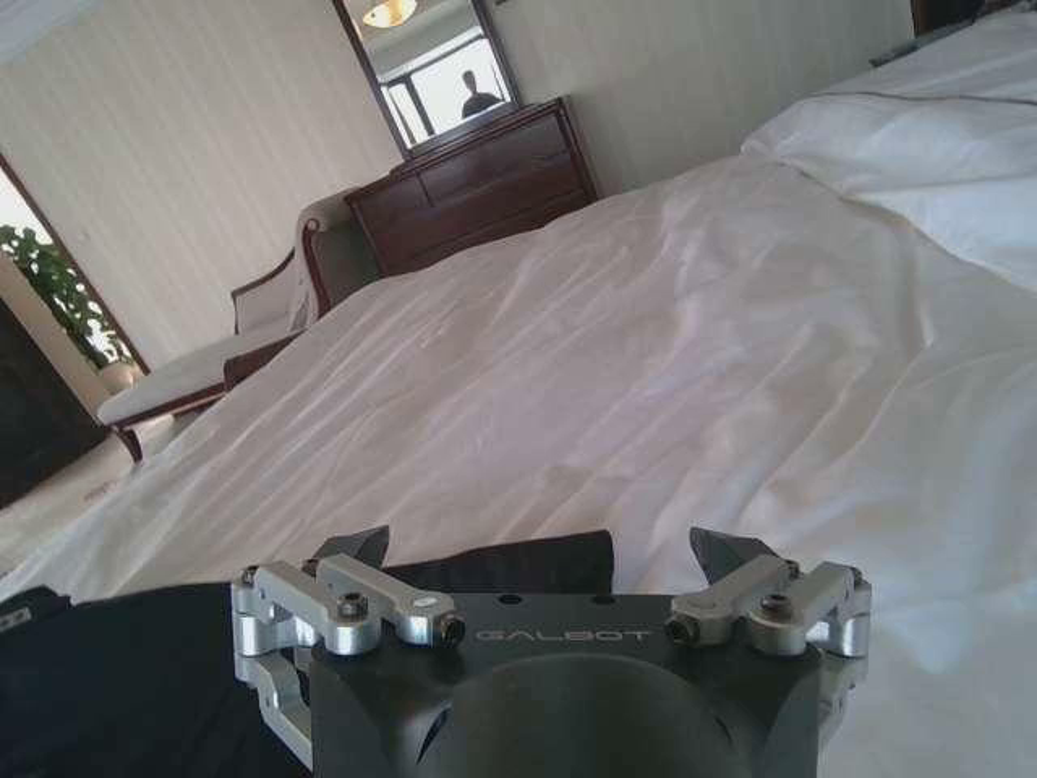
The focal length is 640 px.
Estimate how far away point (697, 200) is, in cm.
104.8
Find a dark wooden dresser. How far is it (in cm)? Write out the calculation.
Pixel: (516, 174)
Edge pixels: (370, 241), (578, 146)
Apparent span = sqrt((578 - 370)^2 + (241 - 146)^2) = 229 px
Real span: about 113.0 cm
Depth = focal length * real span / apparent span = 640 * 113.0 / 229 = 315.8 cm
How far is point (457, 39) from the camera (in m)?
3.160
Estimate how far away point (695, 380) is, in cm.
55.3
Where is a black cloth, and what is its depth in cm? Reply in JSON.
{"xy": [117, 688], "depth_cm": 46.6}
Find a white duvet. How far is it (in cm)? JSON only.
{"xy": [736, 349], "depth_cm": 56.3}
